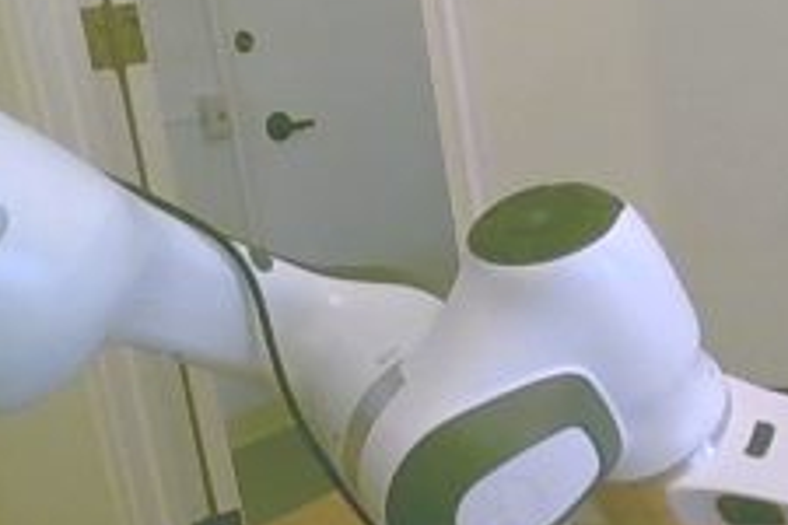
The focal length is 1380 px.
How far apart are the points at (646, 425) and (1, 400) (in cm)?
27.8
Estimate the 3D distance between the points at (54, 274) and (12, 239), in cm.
1.8
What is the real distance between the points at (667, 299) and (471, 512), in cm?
12.7
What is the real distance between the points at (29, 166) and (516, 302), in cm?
20.4
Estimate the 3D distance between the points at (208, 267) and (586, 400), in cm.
17.7
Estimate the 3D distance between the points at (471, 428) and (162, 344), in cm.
14.9
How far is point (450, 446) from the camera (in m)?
0.573
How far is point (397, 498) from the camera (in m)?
0.581
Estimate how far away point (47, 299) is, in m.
0.460
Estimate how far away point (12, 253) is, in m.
0.449
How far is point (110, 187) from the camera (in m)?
0.496
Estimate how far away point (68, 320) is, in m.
0.470
